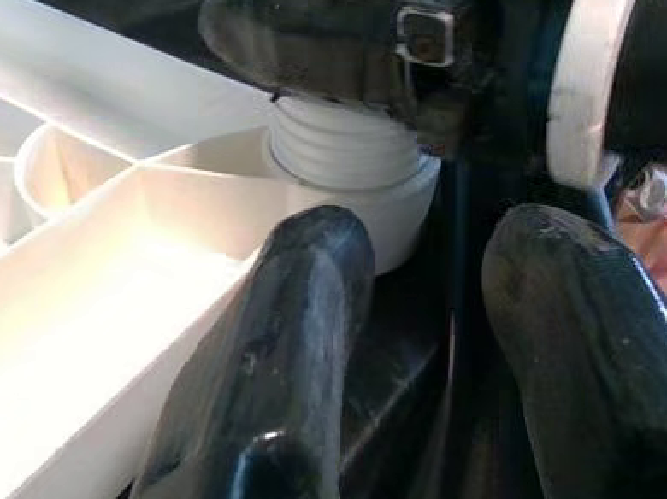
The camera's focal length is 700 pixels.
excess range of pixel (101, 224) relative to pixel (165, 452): 109 mm
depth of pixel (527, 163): 138 mm
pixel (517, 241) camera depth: 90 mm
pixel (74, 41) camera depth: 240 mm
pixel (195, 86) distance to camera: 218 mm
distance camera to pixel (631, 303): 67 mm
